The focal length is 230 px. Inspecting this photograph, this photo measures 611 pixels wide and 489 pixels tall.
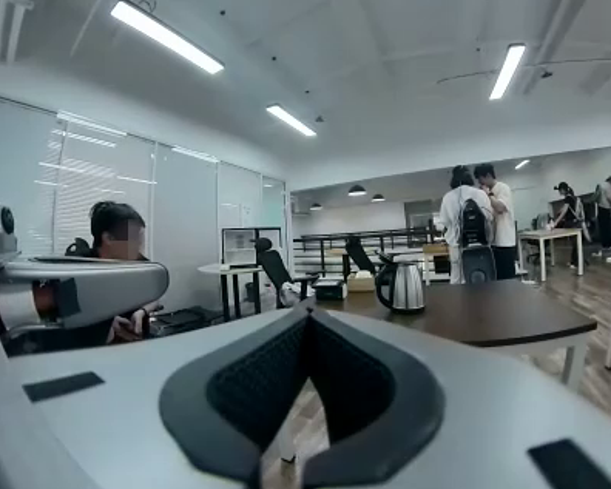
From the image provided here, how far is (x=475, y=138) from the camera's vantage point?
3.503m

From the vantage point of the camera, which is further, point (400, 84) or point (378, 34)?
point (400, 84)

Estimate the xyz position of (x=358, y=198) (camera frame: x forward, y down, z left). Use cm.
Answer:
(631.9, -126.9, -148.9)

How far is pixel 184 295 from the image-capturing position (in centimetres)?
309.7

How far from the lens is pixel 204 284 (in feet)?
11.142

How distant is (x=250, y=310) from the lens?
11.878 feet

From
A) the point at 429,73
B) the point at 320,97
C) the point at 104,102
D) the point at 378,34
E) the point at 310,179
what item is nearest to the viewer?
the point at 104,102

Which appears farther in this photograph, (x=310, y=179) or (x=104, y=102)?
(x=310, y=179)

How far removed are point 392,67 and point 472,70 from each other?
148.0 cm

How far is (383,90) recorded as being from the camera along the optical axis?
12.072ft

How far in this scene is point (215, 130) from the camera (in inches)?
137.07

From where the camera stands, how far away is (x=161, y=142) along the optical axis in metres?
2.676

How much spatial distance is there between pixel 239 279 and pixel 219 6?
391.3 cm

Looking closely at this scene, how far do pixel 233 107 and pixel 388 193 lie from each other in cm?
432.0

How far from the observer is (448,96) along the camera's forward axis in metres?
3.632

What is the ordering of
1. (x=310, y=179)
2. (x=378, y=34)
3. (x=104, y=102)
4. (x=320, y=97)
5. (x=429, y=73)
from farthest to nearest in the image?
(x=310, y=179) > (x=320, y=97) > (x=429, y=73) > (x=378, y=34) > (x=104, y=102)

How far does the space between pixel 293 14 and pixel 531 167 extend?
22.127ft

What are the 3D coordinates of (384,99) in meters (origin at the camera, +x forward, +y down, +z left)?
(3.978, -2.890, -1.622)

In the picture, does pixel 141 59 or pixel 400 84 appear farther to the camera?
pixel 400 84

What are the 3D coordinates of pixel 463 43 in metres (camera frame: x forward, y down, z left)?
(2.249, -2.888, -2.397)

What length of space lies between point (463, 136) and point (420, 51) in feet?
6.172

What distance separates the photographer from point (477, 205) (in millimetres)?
1992

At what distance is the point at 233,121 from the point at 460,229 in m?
4.010
